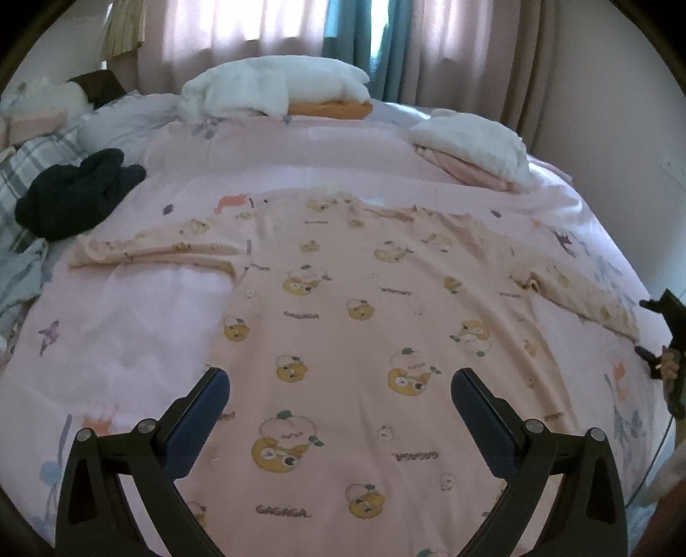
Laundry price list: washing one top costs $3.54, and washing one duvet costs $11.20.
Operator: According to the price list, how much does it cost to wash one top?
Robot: $3.54
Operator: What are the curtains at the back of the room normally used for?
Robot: They are used to block light and give privacy at a window.
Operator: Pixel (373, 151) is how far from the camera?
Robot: 48.4 centimeters.
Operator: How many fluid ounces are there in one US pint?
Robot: There are 16 US fluid ounces in one US pint.
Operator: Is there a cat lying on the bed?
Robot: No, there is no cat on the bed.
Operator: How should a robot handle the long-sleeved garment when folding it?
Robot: Grip the fabric gently, without tugging
